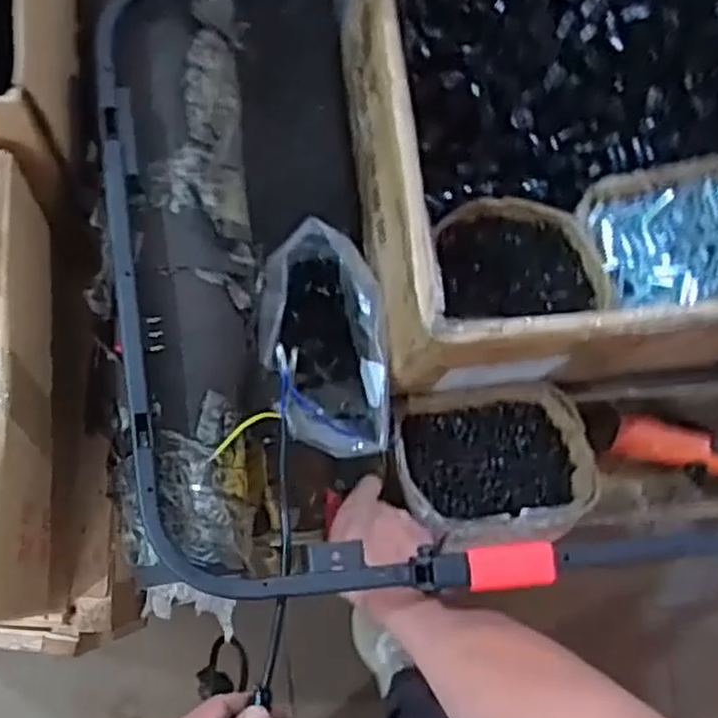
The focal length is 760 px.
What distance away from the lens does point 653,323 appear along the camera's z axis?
0.679 meters

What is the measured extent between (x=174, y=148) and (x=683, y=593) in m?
1.358

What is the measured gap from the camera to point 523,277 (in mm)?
783

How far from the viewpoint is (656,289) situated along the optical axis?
0.798 metres

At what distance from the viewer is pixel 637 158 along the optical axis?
0.843 metres

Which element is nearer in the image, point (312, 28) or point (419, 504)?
point (419, 504)

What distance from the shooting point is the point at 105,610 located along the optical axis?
0.696m

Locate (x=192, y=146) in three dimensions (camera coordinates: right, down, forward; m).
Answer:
(-0.139, -0.164, 0.631)

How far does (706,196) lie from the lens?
0.828 meters

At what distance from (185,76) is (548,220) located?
1.165 ft

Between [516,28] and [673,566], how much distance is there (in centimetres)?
109.3

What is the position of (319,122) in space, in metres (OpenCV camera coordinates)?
(-0.054, -0.239, 0.872)

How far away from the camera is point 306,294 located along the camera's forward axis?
2.595 feet

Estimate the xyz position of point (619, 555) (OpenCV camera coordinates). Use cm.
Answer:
(46.1, 38.0, 152.1)

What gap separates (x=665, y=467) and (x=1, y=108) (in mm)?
702

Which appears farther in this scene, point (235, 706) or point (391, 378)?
point (391, 378)

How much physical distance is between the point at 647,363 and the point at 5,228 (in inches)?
24.15

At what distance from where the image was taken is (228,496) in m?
0.574

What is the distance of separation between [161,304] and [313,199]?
0.305 metres

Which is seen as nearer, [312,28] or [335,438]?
[335,438]

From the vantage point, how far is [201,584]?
1.687 ft

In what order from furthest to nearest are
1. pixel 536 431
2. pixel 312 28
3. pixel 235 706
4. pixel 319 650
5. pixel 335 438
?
pixel 319 650, pixel 312 28, pixel 536 431, pixel 335 438, pixel 235 706

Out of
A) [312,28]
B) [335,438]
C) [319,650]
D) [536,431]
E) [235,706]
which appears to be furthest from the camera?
[319,650]
